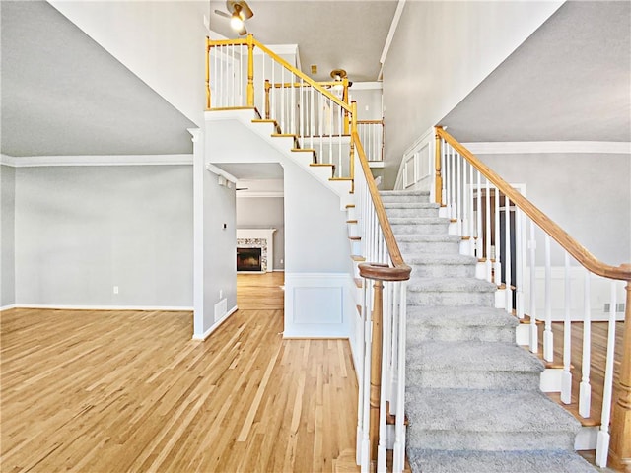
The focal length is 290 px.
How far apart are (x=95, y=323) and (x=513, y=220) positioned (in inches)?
265

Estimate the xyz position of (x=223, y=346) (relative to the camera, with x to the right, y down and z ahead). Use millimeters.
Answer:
(-1071, 1277, 3400)

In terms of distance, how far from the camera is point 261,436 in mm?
1911

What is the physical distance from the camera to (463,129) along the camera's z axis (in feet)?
11.0

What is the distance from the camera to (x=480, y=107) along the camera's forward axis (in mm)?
2764

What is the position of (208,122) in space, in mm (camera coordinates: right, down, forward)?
(-1364, -1452, 3732)

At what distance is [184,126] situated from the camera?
350 centimetres

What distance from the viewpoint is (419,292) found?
240cm

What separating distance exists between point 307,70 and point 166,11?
4758 mm

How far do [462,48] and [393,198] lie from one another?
5.37 ft

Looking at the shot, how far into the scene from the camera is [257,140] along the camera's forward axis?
3.73 metres

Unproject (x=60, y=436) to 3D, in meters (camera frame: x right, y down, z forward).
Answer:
(-1.68, 1.31, 1.93)

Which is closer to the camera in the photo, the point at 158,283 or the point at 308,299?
the point at 308,299

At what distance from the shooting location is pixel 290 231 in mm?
3814

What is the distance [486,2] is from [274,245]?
8.05 meters

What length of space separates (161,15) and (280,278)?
6.37m

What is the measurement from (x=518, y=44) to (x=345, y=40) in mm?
4731

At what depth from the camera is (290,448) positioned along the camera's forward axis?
1.80 m

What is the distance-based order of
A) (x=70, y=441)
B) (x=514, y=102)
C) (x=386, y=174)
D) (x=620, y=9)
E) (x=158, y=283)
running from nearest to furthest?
(x=620, y=9) → (x=70, y=441) → (x=514, y=102) → (x=158, y=283) → (x=386, y=174)

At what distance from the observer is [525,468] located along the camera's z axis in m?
1.46

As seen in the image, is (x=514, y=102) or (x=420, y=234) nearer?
(x=514, y=102)

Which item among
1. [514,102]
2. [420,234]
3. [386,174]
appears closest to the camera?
[514,102]

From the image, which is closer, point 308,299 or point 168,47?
point 168,47
